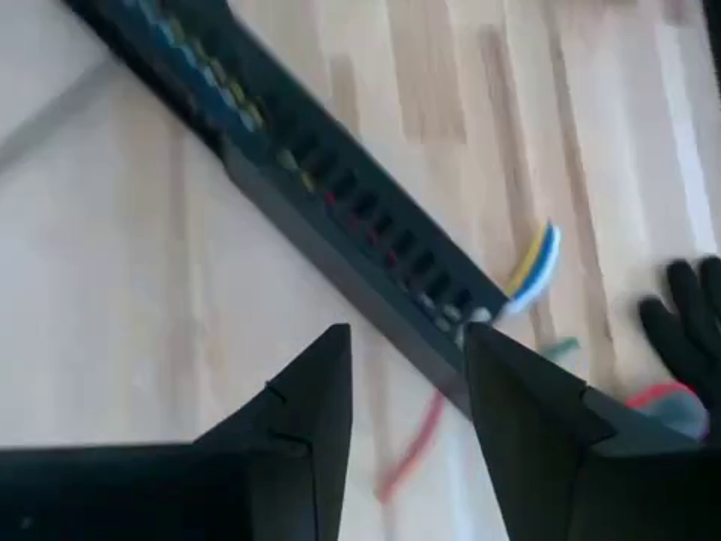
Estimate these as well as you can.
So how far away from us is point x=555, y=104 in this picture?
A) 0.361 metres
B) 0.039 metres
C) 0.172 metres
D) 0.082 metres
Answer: A
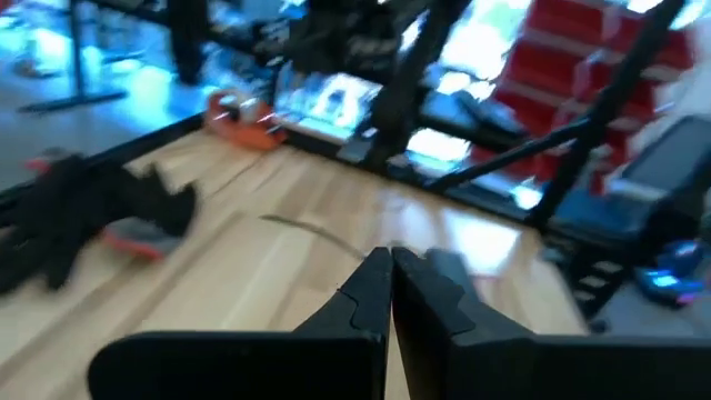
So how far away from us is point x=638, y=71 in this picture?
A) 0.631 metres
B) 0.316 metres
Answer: A
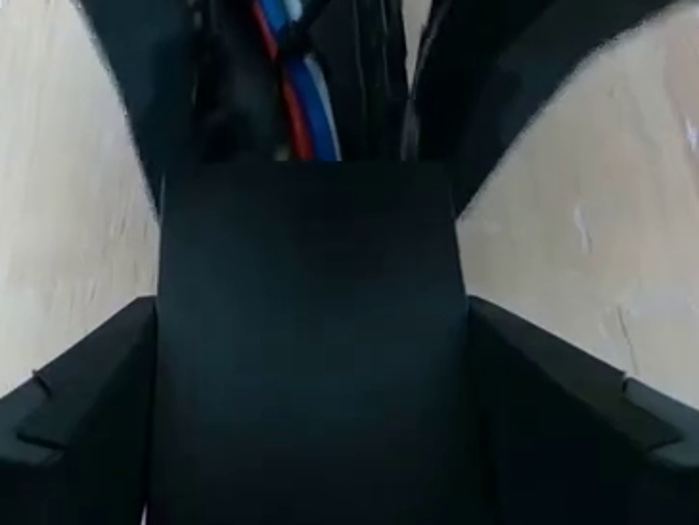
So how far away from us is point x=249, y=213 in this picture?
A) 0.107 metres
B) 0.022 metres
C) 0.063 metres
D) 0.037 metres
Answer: A
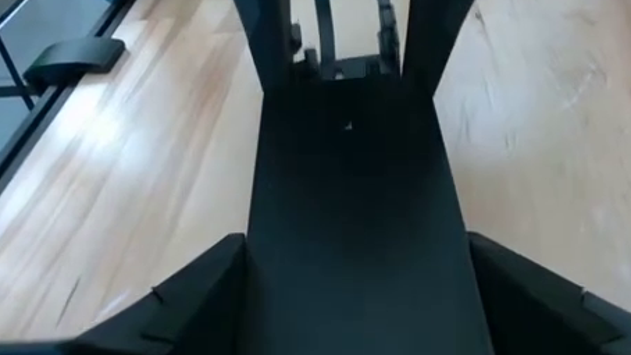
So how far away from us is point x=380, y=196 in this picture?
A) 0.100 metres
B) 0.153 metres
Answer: A
